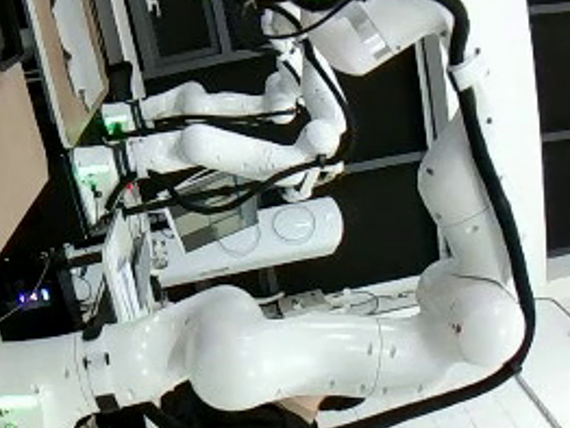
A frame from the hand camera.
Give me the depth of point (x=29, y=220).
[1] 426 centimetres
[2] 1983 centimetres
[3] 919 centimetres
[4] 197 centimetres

4

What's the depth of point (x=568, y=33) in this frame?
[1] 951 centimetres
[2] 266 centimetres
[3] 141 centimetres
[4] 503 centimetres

4

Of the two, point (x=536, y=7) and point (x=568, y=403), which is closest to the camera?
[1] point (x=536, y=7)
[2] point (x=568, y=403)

2

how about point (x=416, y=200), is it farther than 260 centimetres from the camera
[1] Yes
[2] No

1

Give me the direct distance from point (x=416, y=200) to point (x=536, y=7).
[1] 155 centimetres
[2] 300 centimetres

1

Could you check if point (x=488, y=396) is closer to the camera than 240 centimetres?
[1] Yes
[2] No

2

